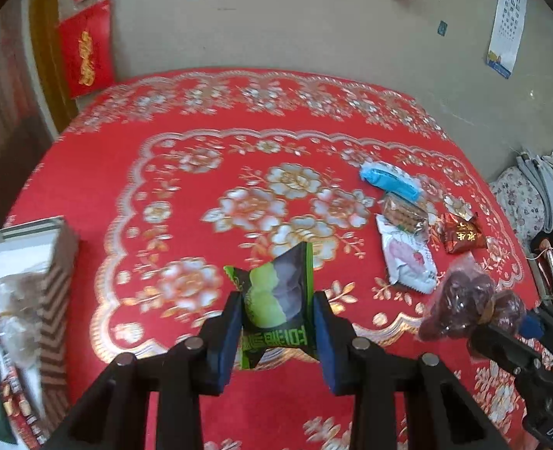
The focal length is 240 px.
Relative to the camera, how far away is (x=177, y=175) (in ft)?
0.786

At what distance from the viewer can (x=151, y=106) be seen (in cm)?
33.4

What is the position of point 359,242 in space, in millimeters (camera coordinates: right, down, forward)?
(79, 16, 218)

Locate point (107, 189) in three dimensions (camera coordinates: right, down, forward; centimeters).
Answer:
(-19.1, -4.2, 21.7)

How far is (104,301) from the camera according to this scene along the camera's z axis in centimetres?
15.0

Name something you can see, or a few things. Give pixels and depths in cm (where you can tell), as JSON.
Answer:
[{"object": "white-pink packet", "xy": [409, 261], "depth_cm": 18.4}, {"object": "date bag", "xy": [461, 300], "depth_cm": 9.8}, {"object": "blue packet", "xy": [390, 182], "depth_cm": 25.3}, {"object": "brown biscuit packet", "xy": [405, 214], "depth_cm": 20.7}, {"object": "red-brown packet", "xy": [463, 234], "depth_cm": 21.7}, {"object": "open box", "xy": [57, 280]}]

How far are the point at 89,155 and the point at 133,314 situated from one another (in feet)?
0.827

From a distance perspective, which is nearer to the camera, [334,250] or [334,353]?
[334,353]

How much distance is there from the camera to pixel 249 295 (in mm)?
113

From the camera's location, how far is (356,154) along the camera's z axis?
0.305 meters

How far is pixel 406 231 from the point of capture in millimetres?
209

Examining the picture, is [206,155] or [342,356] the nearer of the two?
[342,356]

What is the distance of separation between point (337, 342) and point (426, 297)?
0.551 ft

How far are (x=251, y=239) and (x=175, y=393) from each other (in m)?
0.157

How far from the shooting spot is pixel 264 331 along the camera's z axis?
10.4 cm

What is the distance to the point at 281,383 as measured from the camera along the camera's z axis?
0.138 meters

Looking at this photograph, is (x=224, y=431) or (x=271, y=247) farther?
(x=271, y=247)

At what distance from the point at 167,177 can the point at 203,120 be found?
126 mm
